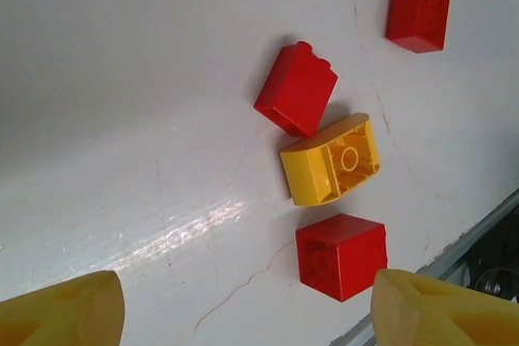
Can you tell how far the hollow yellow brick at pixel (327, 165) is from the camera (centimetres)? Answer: 21.6 cm
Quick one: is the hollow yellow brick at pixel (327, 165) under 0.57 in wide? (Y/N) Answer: N
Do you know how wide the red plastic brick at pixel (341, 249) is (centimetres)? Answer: 4.9 cm
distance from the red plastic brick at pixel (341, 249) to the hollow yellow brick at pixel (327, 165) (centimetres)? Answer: 4.3 cm
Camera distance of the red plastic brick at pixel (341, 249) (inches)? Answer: 8.3 in
